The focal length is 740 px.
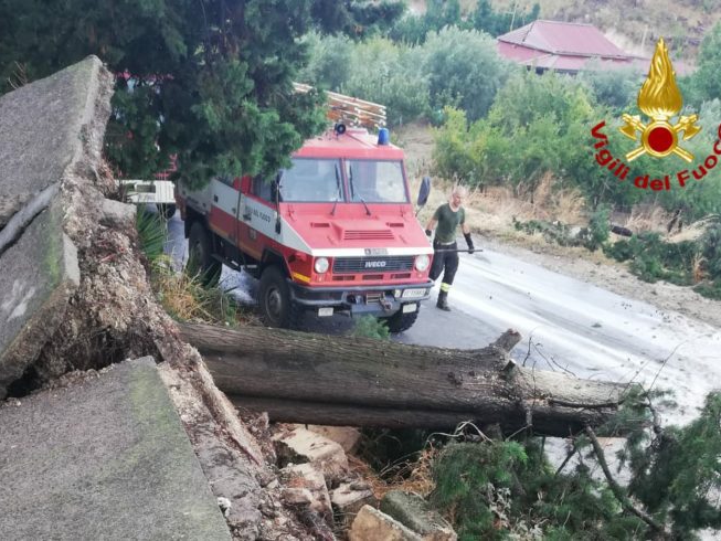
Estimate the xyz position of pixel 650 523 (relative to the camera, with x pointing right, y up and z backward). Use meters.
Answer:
(1.60, -1.39, -4.09)

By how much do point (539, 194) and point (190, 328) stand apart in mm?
13166

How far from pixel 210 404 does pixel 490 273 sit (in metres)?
9.55

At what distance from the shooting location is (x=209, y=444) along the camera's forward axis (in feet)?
8.14

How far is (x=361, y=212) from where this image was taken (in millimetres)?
8589

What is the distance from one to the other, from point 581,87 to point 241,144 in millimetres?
15523

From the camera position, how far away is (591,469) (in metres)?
5.10

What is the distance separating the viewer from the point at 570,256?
531 inches

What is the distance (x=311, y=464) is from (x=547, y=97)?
17413 millimetres

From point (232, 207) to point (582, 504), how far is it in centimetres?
596

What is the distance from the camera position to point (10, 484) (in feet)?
6.83

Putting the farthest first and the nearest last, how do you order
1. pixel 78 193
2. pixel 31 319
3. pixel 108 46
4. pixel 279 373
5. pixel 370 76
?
pixel 370 76
pixel 108 46
pixel 279 373
pixel 78 193
pixel 31 319

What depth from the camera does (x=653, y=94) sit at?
13267 millimetres

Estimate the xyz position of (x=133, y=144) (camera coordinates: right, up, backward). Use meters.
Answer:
(-2.10, 1.16, -6.72)

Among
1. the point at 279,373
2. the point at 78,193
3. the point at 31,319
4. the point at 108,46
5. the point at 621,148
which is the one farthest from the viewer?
the point at 621,148

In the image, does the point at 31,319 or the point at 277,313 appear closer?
the point at 31,319

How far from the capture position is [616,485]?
4351mm

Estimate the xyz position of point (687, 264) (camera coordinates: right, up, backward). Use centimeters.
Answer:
(569, 11, -1295)

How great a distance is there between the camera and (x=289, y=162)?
25.5 ft

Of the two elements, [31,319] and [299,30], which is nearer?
[31,319]

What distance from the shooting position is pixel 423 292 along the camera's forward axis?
8.52 m

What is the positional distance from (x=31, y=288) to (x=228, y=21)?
16.6ft
